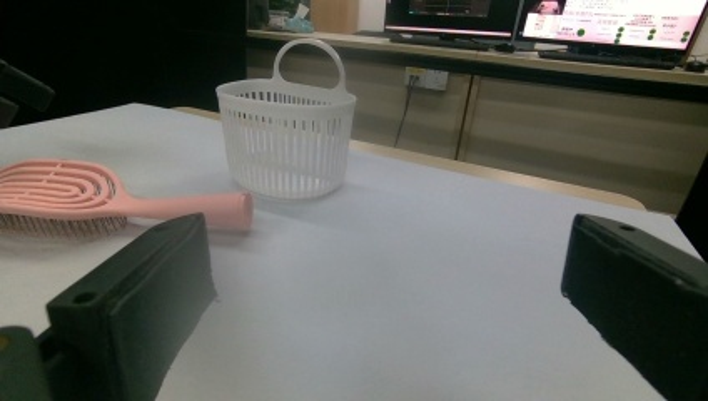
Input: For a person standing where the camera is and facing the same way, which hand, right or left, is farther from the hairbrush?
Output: Right.
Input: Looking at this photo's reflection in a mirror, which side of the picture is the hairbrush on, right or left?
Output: Right.
